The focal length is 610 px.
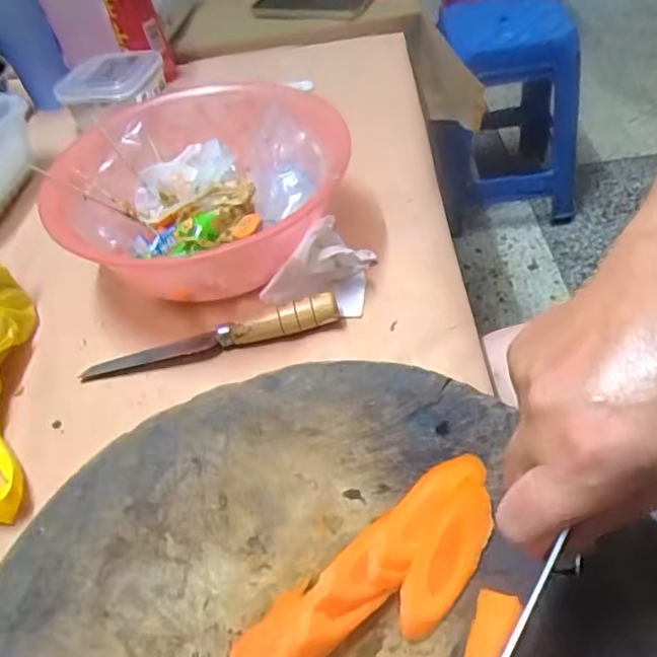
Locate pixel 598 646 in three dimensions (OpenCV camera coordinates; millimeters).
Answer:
(123, 145, 276)

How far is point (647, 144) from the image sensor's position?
189.2cm

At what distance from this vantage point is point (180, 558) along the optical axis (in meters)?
0.33

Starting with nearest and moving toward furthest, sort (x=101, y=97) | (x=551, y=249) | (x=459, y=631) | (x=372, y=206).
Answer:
1. (x=459, y=631)
2. (x=372, y=206)
3. (x=101, y=97)
4. (x=551, y=249)

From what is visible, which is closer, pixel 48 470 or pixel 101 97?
pixel 48 470

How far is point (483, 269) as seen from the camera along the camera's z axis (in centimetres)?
151.4

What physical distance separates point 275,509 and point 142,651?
3.72 inches

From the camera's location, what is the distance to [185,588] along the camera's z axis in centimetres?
31.8

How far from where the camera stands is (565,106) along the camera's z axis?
1.45 meters

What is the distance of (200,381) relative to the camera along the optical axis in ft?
1.52

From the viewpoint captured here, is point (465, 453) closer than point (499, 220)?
Yes

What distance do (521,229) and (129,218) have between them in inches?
50.95

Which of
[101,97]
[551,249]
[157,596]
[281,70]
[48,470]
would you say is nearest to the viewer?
[157,596]

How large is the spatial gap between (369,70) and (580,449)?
812mm

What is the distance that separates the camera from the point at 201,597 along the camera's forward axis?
31.3 centimetres

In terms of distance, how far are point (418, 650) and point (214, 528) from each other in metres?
0.12

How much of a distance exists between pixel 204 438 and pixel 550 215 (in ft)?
4.70

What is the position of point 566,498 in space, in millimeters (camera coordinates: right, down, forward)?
(78, 56, 199)

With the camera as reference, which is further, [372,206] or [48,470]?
[372,206]

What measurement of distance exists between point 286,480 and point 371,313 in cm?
17.4

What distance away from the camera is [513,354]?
24.2 cm

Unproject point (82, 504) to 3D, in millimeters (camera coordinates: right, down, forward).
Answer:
(-145, 103, 356)

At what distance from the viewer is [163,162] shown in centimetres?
54.7
